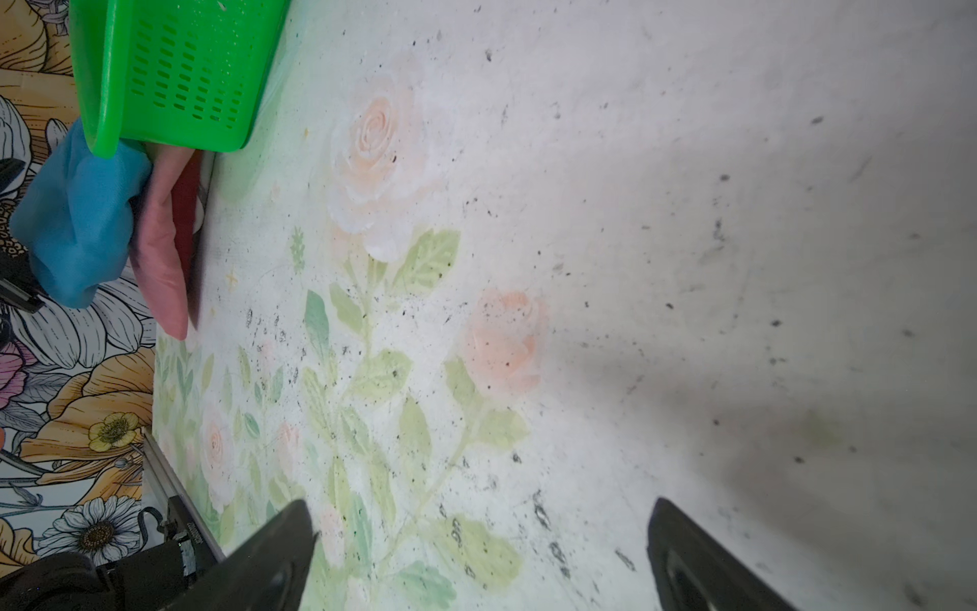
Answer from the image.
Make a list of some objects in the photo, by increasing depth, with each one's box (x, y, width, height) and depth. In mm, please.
green plastic basket: [69, 0, 219, 158]; 259 mm
pink cloth: [130, 145, 65, 196]; 358 mm

